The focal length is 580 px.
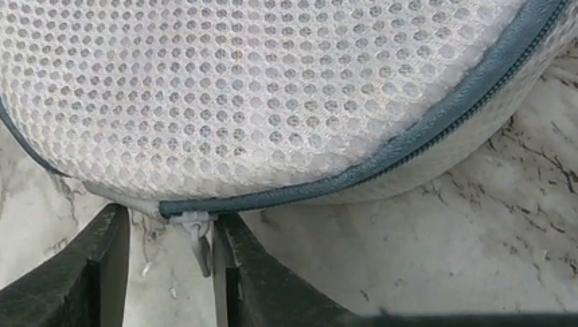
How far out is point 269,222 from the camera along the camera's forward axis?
8.99 inches

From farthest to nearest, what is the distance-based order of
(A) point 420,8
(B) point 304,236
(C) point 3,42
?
(B) point 304,236 > (C) point 3,42 > (A) point 420,8

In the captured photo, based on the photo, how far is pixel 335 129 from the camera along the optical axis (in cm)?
11.6

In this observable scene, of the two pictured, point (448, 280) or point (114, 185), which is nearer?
point (114, 185)

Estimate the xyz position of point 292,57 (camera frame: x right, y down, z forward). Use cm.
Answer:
(0.0, -2.4, 13.0)

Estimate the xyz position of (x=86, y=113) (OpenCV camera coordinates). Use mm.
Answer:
(-49, -12, 136)

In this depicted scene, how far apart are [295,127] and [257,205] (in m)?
0.02

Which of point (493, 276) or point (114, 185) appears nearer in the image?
point (114, 185)

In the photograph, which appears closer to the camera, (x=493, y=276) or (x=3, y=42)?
(x=3, y=42)

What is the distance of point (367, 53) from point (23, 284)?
7.9 cm

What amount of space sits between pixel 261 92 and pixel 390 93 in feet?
0.09

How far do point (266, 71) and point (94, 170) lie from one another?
4.5 cm

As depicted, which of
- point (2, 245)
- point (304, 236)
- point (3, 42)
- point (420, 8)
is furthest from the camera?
point (2, 245)

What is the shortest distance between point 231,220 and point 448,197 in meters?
0.11

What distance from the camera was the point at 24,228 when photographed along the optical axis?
0.26 metres

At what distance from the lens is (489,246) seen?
200 mm

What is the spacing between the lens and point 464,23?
0.12 meters

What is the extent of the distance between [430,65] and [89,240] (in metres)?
0.07

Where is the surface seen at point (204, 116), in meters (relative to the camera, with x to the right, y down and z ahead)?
(-0.019, -0.010, 0.128)

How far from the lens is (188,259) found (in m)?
0.23

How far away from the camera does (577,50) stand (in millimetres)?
228

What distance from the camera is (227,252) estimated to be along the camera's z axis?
0.352 ft

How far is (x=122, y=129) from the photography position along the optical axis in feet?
0.43
